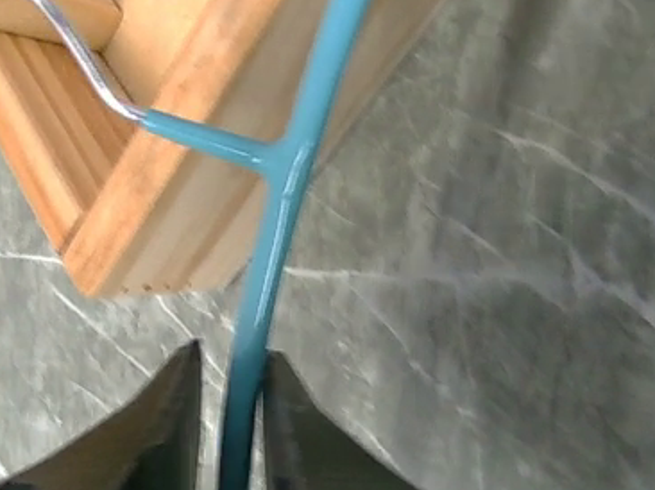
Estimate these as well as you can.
For this image, determine the depth of point (117, 136). Answer in cm. Roughly is fine.
21
Quick one: depth of point (197, 25) (cm)? Roughly is fine.
15
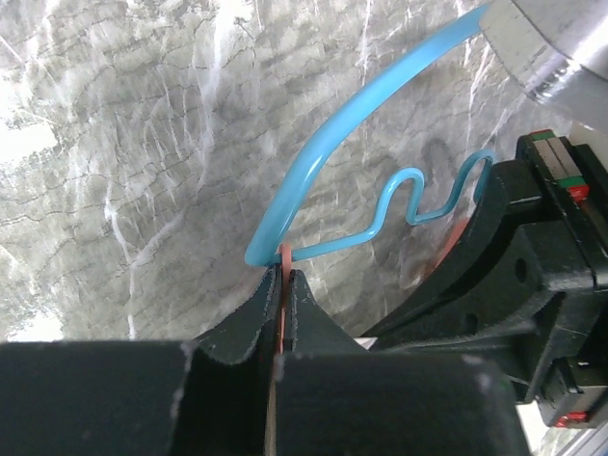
For this image, determine the depth of point (446, 216). Answer in cm. Roughly is fine.
23
Quick one: depth of point (342, 255) (cm)? Roughly is fine.
20
